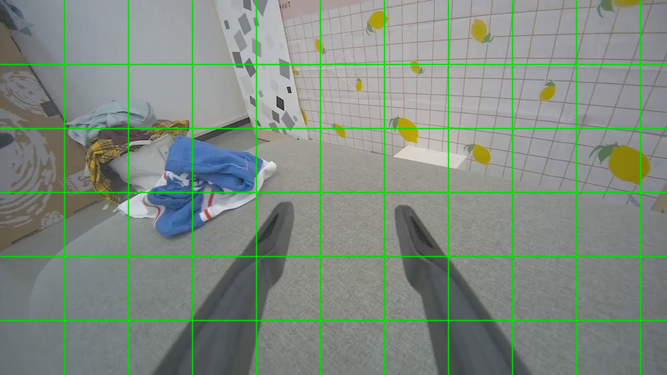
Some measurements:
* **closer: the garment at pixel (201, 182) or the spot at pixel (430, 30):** The garment at pixel (201, 182).
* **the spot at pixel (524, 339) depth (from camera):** 16 centimeters.
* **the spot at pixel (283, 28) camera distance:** 107 centimeters.
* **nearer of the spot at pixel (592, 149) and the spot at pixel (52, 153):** The spot at pixel (592, 149).
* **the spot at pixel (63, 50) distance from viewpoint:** 120 centimeters.
